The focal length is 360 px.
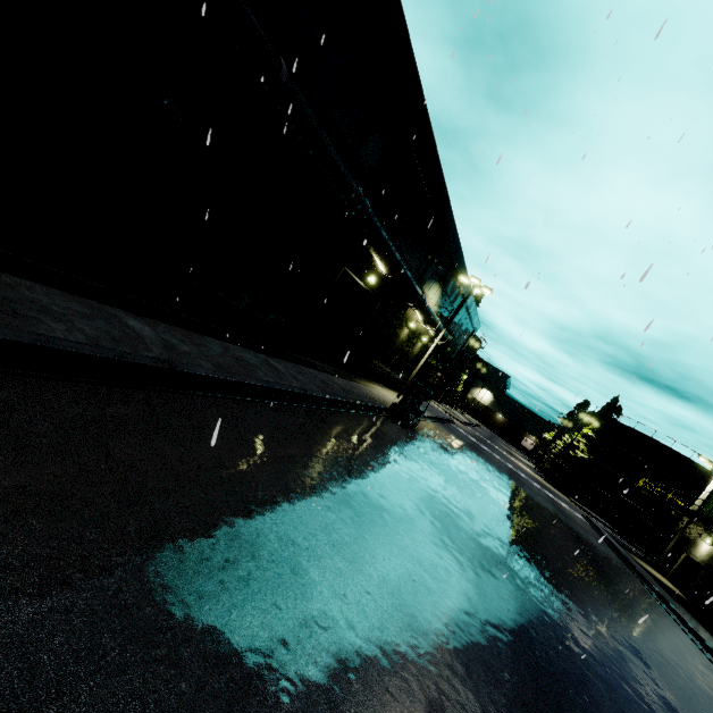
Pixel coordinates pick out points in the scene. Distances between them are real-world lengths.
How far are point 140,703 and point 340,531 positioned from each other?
358cm

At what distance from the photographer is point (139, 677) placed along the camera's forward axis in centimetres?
246

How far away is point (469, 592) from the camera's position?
6.57 metres

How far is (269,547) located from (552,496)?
37718 millimetres

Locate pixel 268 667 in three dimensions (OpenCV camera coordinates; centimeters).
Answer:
(-74, 262, 308)

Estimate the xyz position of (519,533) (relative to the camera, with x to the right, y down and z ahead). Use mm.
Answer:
(5820, 6310, 13062)

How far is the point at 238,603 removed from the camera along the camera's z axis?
3.45 m

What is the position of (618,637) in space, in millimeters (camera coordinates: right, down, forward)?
(6700, 7197, 9393)

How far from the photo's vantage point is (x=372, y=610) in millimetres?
4537

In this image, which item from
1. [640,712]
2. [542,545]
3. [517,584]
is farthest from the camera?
[542,545]

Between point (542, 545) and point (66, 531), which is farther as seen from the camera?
point (542, 545)

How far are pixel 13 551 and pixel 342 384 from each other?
1422 centimetres

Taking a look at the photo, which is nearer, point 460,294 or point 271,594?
point 271,594

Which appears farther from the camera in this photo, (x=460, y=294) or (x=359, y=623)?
(x=460, y=294)

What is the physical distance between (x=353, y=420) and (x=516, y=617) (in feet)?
24.0

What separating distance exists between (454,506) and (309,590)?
7861mm

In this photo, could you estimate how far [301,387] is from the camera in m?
11.3

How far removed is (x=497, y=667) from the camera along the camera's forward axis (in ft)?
16.7

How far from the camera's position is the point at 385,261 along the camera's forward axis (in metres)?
15.6

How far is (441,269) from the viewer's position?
24595 millimetres

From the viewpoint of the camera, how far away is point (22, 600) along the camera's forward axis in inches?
96.3

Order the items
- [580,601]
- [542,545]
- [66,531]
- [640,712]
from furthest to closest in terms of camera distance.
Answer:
[542,545], [580,601], [640,712], [66,531]

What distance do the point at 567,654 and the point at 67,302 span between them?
11078mm
